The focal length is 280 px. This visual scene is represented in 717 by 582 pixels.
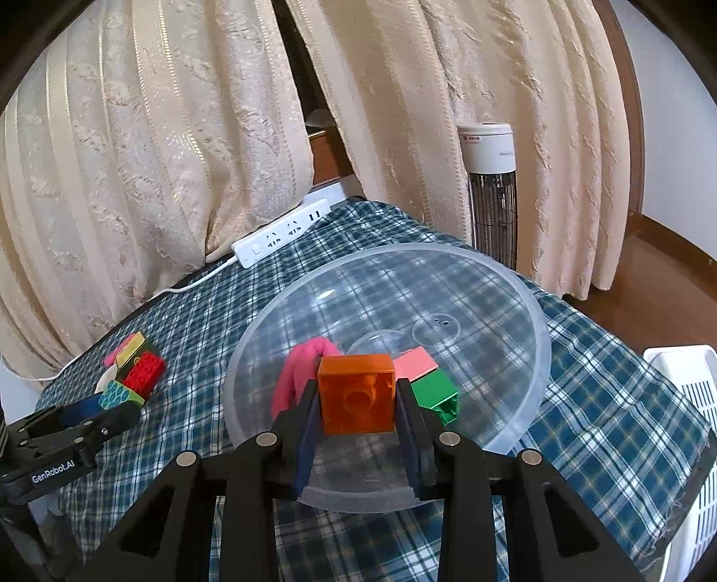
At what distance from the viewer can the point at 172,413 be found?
214mm

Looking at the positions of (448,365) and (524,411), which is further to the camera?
(448,365)

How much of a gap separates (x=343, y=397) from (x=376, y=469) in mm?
64

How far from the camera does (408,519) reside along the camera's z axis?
0.110 metres

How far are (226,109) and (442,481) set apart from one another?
568 millimetres

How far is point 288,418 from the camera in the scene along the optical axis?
0.089 metres

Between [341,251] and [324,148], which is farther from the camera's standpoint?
[324,148]

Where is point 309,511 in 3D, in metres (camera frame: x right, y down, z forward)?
(-0.029, 0.112, 0.125)

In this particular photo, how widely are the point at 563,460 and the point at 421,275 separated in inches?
8.11

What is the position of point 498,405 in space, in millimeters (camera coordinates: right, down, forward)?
(82, 54, 143)

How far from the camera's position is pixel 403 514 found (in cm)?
11.2

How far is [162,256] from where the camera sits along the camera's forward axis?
42.6 cm

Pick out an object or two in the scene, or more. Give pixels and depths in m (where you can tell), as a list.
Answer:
- green brick (437,396): 0.130 m
- pink flat tile (415,363): 0.149 m
- white basket (678,365)
- orange brick (357,399): 0.108 m
- clear plastic bowl (538,340)

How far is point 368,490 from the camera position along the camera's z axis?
0.416ft

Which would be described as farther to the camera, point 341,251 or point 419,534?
point 341,251

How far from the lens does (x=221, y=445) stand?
0.573 feet

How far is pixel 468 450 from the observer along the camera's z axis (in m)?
0.070

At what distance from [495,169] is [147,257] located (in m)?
0.696
